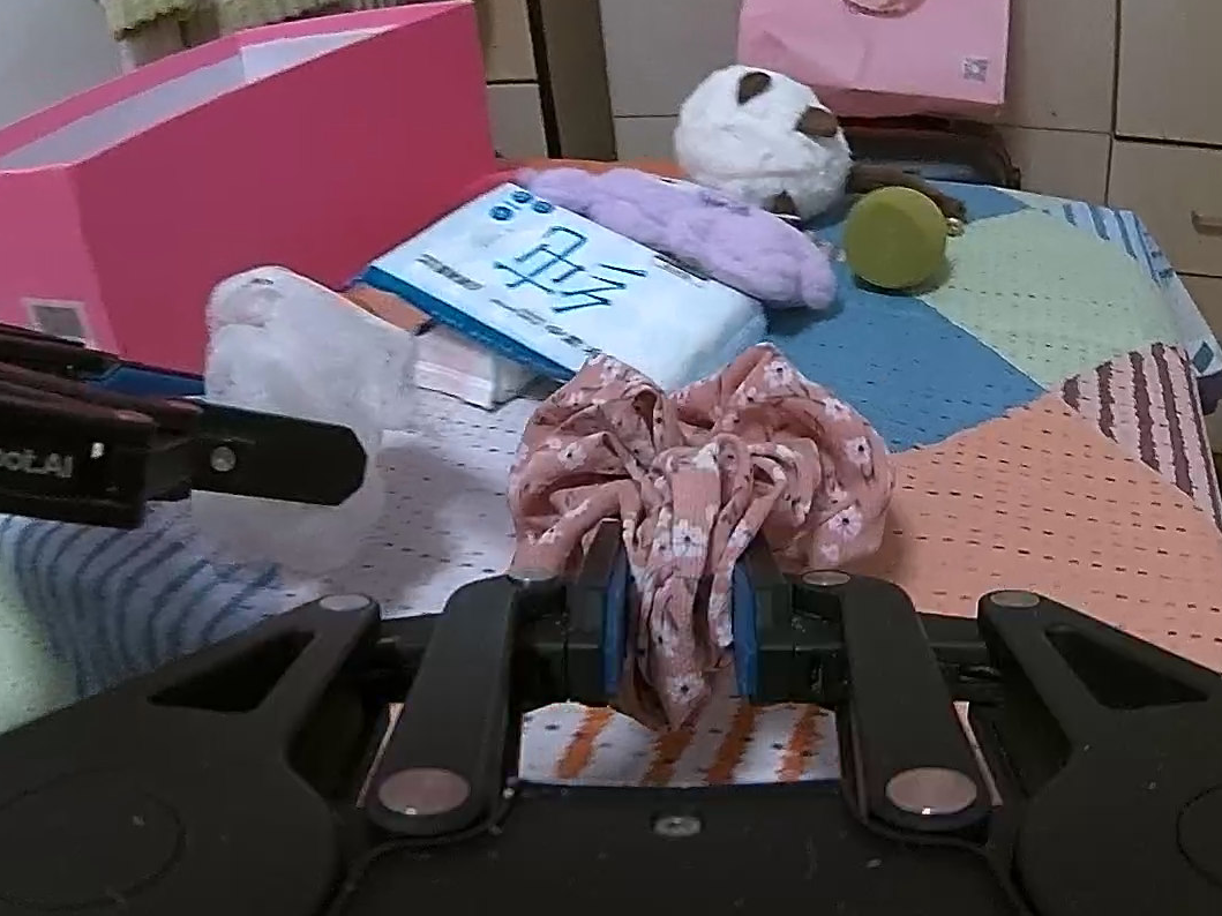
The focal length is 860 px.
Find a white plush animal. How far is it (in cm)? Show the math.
Location: (757, 135)
Edge pixels: (682, 107), (848, 170)
Size in the image = √((848 − 682)² + (170 − 107)²) = 178 px
Actual size ≈ 8.3 cm
Distance = focal length × actual size / size in the image = 860 × 8.3 / 178 = 40.1 cm
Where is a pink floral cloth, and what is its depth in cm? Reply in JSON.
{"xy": [744, 453], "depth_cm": 14.4}
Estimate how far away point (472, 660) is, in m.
0.077
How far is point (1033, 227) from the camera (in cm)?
39.0
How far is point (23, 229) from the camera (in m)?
0.256
